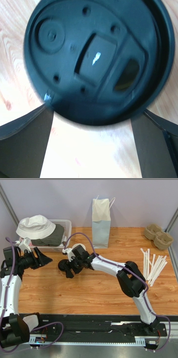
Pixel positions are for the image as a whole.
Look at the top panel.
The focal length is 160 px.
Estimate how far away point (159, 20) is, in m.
0.071
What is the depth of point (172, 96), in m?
0.164
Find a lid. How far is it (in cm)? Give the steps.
Pixel: (98, 56)
Edges: (25, 62), (172, 62)
Size in pixels = 172 - 25 = 147 px
Actual size ~ 7.9 cm
Distance = focal length * actual size / size in pixels = 160 * 7.9 / 147 = 8.6 cm
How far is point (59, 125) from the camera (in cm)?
21.1
